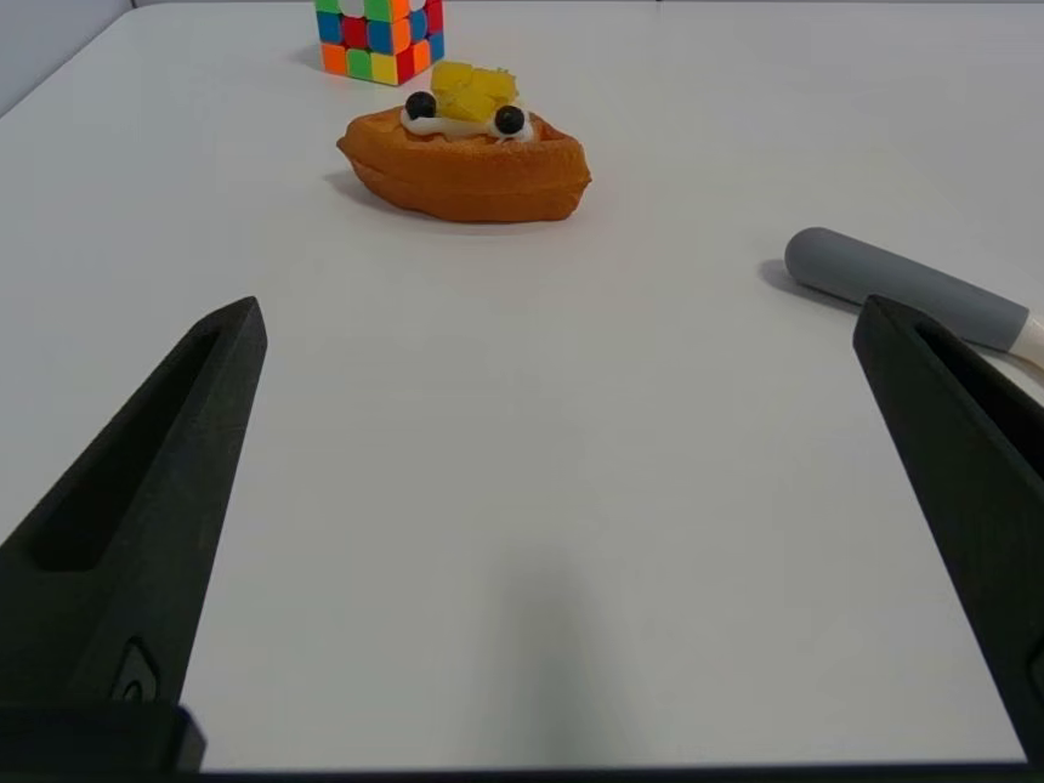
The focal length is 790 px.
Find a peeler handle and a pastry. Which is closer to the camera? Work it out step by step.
Peeler handle: pixel (837, 265), depth ≈ 29.6 cm
Pastry: pixel (454, 155), depth ≈ 32.7 cm
Compare the depths: 29.6 < 32.7
Closer to the camera: peeler handle
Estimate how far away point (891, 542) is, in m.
0.223
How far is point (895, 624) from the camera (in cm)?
20.3
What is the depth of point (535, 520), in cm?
23.0
